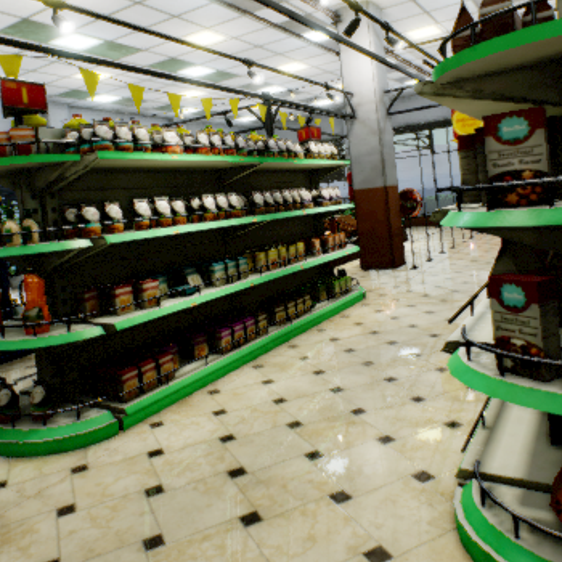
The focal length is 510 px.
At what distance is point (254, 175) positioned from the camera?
603 centimetres

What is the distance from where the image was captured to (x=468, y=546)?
7.13 feet

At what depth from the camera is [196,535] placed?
2.49 meters

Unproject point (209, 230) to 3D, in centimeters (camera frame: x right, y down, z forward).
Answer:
(-75, -56, 535)

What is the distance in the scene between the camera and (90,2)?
25.6ft

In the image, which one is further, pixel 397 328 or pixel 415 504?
pixel 397 328

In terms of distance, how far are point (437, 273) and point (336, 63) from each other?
285 inches

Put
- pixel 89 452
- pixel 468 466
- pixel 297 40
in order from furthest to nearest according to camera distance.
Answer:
pixel 297 40 > pixel 89 452 > pixel 468 466

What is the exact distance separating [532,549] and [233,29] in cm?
996

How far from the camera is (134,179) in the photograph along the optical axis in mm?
4474

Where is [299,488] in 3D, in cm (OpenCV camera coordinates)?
(9, 102, 277)

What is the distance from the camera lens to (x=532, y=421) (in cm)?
287

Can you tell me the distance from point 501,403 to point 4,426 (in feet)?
10.5

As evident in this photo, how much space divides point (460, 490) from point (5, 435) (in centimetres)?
283

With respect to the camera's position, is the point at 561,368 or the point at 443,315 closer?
the point at 561,368

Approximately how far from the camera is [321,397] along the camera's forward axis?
3922 mm

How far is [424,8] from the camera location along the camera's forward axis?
31.4 feet

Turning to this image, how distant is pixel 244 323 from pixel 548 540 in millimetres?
3364

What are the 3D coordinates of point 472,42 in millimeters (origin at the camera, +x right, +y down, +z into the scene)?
(685, -855, 1729)

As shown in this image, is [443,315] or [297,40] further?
[297,40]

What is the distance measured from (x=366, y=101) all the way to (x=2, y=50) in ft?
23.6

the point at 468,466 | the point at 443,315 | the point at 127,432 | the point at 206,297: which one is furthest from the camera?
the point at 443,315

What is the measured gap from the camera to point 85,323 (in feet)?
12.4
